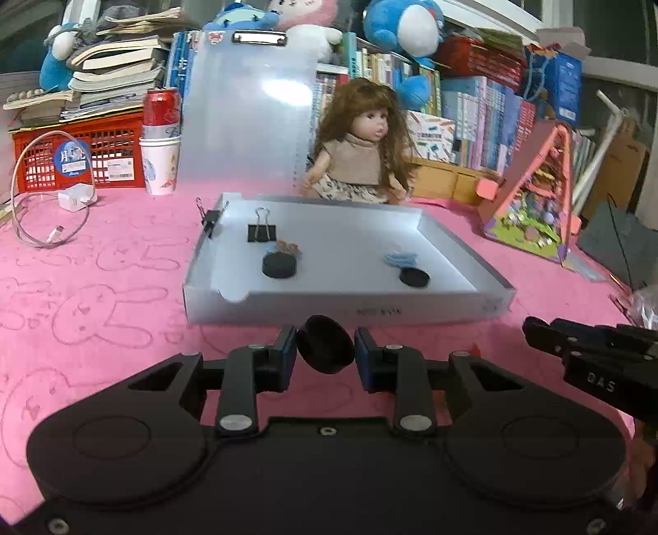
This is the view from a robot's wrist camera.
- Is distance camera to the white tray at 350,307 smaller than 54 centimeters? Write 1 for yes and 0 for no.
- 1
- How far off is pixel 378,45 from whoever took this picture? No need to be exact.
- About 53 centimeters.
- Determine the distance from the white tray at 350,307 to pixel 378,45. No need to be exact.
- Around 59 centimeters.
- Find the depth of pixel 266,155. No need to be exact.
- The depth is 49 centimeters.
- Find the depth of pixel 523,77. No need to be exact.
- 61 centimeters, roughly.
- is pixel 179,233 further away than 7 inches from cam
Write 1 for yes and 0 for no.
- 1
